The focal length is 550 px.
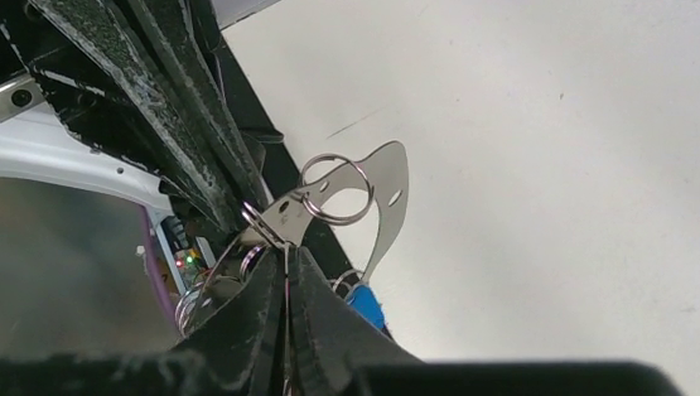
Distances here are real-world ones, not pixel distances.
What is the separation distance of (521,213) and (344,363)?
1.599 ft

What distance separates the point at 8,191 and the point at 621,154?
0.664m

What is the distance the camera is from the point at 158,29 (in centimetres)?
12.5

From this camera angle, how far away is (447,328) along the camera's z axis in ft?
1.633

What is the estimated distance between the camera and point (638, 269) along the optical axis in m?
0.504

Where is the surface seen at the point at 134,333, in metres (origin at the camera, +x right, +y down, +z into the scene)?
(-0.214, 0.134, 0.519)

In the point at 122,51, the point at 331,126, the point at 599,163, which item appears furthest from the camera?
the point at 331,126

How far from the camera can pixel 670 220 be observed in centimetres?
51.8

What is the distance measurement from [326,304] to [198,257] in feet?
1.549

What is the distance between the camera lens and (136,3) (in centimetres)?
12.6

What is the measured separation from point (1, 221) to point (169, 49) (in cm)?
58.8

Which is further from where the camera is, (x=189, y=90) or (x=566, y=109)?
(x=566, y=109)

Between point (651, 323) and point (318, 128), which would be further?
point (318, 128)

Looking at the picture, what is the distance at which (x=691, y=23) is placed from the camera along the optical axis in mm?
598

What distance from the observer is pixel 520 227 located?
1.732 feet

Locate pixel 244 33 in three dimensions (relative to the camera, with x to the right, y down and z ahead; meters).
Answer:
(-0.133, -0.204, 0.661)

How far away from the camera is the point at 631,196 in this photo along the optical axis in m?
0.531

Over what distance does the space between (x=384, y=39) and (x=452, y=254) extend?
26.5 cm

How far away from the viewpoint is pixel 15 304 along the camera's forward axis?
0.542 m

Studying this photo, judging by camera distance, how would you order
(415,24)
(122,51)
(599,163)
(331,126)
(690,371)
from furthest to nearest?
(415,24) → (331,126) → (599,163) → (690,371) → (122,51)

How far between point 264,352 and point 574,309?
0.469 metres

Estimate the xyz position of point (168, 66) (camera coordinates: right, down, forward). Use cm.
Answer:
(-4.3, -3.1, 12.5)

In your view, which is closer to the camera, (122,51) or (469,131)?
(122,51)
